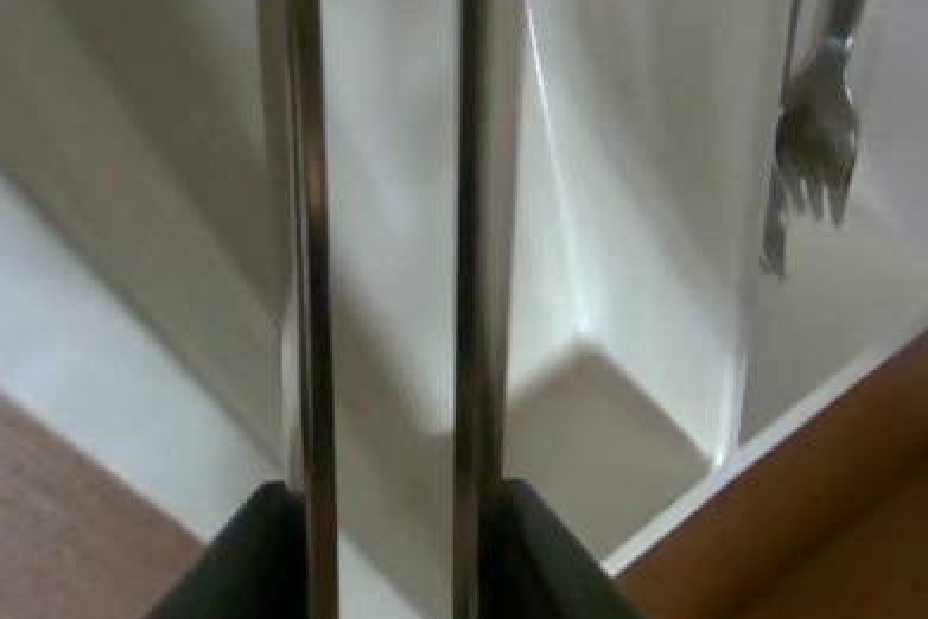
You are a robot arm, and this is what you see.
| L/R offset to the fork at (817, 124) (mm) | 117 to the right |
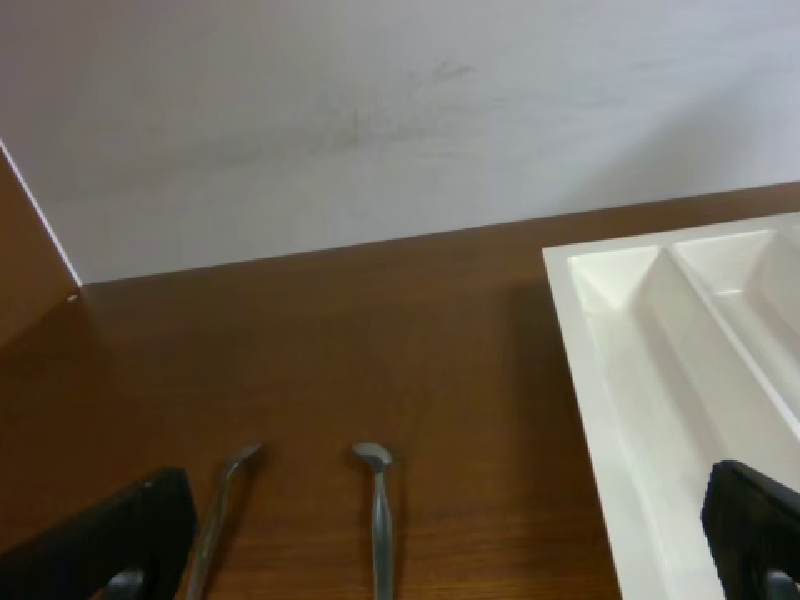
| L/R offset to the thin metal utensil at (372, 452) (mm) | 49 to the left |
